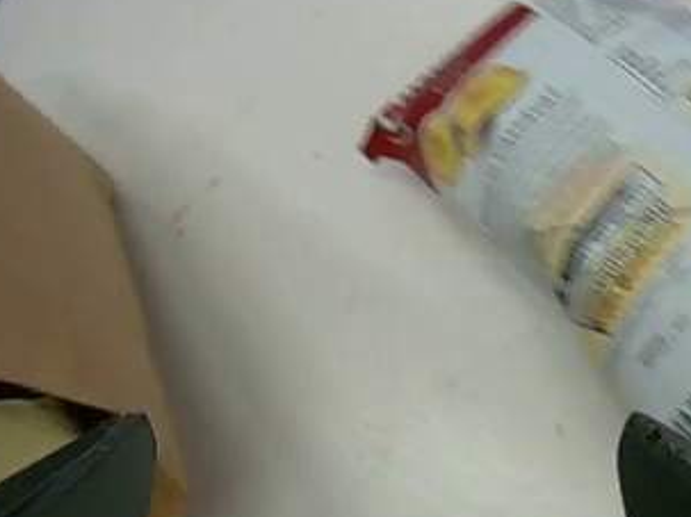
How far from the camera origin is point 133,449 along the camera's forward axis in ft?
0.453

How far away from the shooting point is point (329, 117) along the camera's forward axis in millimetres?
545

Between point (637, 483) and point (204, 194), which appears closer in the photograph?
point (637, 483)

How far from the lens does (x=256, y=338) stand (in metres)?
0.499

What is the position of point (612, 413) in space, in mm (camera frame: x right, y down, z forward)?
(121, 70, 397)

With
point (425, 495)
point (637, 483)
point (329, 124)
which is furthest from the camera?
point (329, 124)

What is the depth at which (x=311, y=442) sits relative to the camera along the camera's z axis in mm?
457

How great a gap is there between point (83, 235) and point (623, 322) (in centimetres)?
28.0

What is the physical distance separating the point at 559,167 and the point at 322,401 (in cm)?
18.3

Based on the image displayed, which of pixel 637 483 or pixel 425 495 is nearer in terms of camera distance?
pixel 637 483

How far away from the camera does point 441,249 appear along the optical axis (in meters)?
0.472

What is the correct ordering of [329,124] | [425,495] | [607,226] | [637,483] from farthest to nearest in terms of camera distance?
[329,124] > [425,495] > [607,226] > [637,483]

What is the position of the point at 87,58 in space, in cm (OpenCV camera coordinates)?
(-18.7, -14.5, 66.9)

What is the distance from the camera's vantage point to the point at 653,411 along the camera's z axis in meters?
0.301

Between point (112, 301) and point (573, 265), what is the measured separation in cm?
22.7

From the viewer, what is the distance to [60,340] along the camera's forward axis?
1.239 feet

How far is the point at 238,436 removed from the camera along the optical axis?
47.7 cm

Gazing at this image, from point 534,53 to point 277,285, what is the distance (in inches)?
7.83

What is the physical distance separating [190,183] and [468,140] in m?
0.227

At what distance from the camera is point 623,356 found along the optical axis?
12.30 inches

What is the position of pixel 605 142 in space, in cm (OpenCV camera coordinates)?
(10.0, -4.5, 34.4)

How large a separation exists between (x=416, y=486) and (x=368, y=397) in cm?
5.4

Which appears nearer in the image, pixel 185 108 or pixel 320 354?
pixel 320 354
